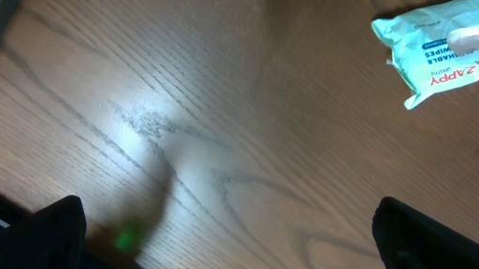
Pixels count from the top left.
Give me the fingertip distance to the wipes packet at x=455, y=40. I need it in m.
0.246

